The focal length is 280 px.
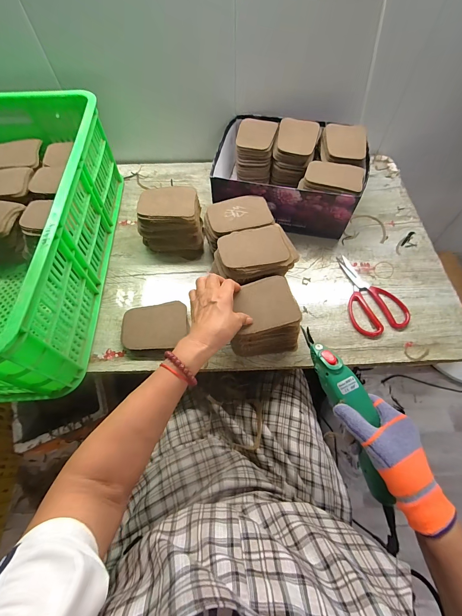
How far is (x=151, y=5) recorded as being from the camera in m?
0.557

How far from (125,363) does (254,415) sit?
0.256 metres

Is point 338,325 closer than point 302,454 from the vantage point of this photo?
No

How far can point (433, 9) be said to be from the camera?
547mm

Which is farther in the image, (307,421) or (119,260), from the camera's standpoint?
(119,260)

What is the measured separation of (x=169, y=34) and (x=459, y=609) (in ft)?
3.265

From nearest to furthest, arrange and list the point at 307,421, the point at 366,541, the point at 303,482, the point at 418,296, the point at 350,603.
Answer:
the point at 350,603 → the point at 366,541 → the point at 303,482 → the point at 307,421 → the point at 418,296

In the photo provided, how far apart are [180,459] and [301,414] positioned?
22.7 cm

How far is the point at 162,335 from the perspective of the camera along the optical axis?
0.515 m

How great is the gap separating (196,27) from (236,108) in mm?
169

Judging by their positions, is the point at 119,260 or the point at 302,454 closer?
the point at 302,454

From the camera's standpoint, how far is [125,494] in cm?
30.7

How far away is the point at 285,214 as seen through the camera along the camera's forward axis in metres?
0.613

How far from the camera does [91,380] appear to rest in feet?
2.713

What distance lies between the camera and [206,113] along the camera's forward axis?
0.687 meters

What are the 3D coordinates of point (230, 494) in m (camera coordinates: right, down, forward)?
(0.000, 0.277, 0.409)

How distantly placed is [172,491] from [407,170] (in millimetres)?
1017

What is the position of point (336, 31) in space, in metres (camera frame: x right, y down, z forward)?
(0.243, -0.636, 0.635)

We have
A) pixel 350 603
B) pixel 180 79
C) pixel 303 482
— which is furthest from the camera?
pixel 180 79

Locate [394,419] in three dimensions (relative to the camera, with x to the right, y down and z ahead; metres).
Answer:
(0.196, 0.134, 0.331)

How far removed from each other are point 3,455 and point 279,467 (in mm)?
859

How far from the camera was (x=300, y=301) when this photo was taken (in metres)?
0.568

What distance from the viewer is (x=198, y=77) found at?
64.1 centimetres
